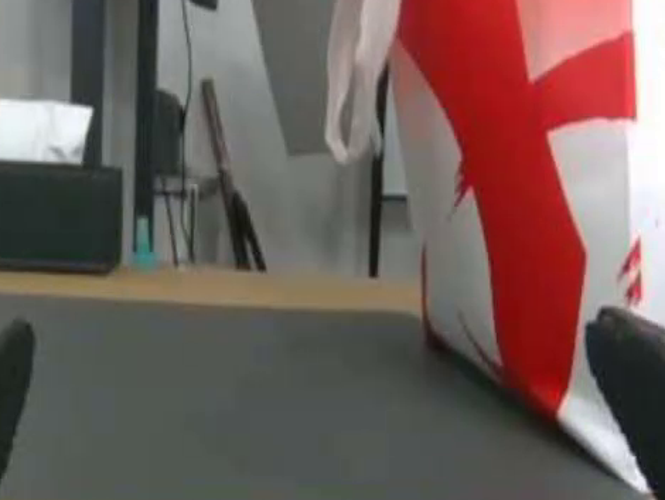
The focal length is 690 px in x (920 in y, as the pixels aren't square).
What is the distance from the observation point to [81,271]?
791 mm

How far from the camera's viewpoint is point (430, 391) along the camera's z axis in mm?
442

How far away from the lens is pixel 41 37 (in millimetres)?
1045

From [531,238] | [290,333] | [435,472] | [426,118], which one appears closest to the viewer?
[435,472]

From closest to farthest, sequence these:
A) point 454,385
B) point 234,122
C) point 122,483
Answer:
point 122,483
point 454,385
point 234,122

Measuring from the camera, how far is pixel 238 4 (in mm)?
3216

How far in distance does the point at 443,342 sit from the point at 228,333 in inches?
6.77

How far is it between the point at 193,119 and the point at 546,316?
2.913 meters

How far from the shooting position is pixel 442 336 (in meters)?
0.506

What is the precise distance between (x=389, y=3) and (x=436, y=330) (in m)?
0.197

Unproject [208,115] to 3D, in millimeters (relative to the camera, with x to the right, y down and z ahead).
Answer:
(-526, -419, 2875)

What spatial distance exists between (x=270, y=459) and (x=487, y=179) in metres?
0.161

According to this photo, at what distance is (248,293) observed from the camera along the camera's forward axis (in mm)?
751

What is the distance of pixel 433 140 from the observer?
0.415 m

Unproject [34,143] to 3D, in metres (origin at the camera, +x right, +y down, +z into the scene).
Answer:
(-0.374, -0.099, 0.827)

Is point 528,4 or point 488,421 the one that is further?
point 488,421

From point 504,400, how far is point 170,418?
206mm

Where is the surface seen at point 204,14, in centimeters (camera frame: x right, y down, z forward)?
(-60.7, -82.5, 321.1)

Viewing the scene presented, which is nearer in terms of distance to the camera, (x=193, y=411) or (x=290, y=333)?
(x=193, y=411)

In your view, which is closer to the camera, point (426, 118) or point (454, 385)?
point (426, 118)

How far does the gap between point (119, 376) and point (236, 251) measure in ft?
8.302

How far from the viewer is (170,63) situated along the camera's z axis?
3.162m

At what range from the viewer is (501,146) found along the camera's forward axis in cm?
36.9
